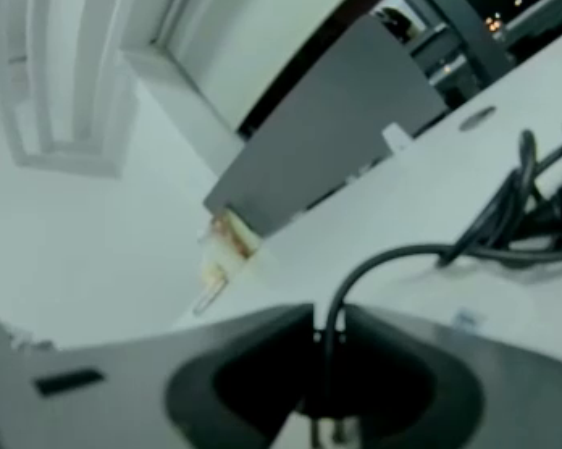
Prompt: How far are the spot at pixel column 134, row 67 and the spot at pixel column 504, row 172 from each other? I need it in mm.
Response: 1250

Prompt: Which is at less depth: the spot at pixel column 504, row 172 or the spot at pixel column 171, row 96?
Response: spot at pixel column 504, row 172

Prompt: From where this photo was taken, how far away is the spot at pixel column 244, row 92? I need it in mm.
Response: 885

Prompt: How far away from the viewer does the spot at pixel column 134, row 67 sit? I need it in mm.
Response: 858

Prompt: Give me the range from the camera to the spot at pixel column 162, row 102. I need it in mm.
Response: 886

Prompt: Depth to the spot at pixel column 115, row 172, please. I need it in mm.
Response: 1451

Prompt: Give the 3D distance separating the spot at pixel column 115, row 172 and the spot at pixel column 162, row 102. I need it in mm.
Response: 829

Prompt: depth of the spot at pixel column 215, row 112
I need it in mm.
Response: 1020

